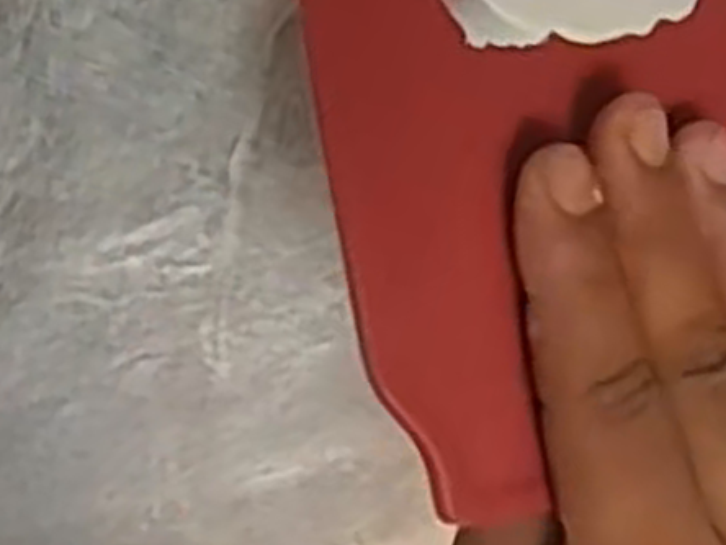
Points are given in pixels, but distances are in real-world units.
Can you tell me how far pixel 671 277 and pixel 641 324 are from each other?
1.0cm

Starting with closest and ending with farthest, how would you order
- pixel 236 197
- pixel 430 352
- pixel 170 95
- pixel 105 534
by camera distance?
pixel 430 352 → pixel 170 95 → pixel 236 197 → pixel 105 534

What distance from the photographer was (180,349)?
0.321m

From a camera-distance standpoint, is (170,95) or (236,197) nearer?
(170,95)

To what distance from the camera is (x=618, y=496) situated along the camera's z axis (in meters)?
0.234

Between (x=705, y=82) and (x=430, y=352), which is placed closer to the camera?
(x=430, y=352)

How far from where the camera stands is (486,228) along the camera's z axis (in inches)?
9.42

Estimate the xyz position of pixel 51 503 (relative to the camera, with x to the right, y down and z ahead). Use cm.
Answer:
(-8.4, 6.2, 34.7)

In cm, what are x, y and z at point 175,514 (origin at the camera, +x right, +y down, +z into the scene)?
(-5.4, 7.0, 37.1)

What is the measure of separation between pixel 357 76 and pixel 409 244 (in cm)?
3.2

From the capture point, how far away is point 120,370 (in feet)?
1.043

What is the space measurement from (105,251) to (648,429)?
0.126 m

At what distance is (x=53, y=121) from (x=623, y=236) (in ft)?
0.376

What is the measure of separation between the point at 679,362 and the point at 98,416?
155mm

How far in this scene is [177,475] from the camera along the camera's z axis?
35.8cm

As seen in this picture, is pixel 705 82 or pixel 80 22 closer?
pixel 80 22

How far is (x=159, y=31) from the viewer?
25.1 cm

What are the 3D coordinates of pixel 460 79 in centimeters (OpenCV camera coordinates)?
(1.8, -3.5, 23.5)

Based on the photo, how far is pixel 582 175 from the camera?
23.3 cm

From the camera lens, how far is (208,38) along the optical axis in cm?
25.6

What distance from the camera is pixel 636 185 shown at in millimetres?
238

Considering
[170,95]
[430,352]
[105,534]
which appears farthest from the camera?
[105,534]
